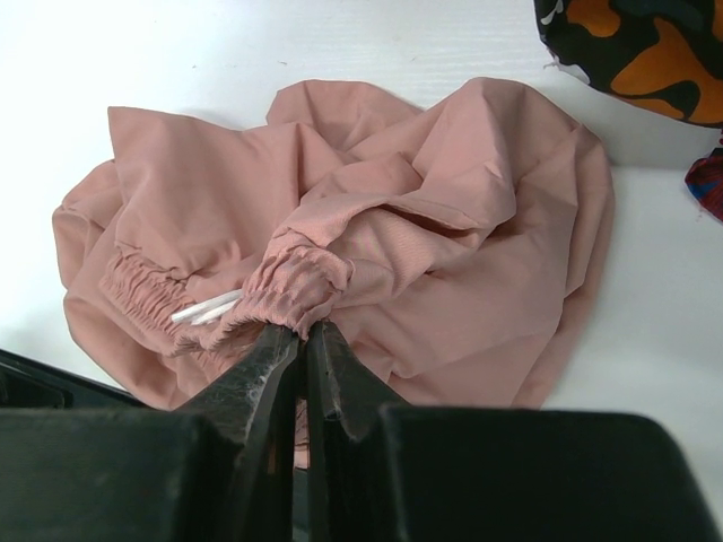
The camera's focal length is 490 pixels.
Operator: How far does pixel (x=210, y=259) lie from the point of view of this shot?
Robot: Somewhere near 29.9 cm.
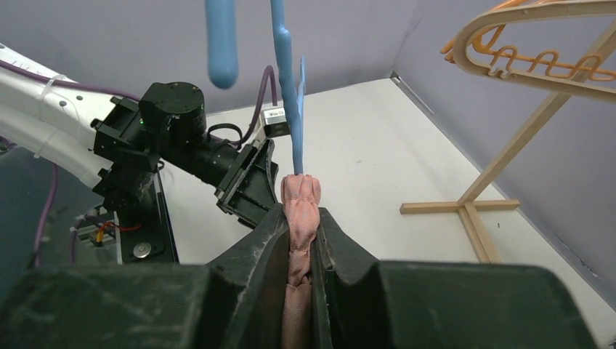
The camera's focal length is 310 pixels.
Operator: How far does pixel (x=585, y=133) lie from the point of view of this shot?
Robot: Somewhere near 57.0 cm.
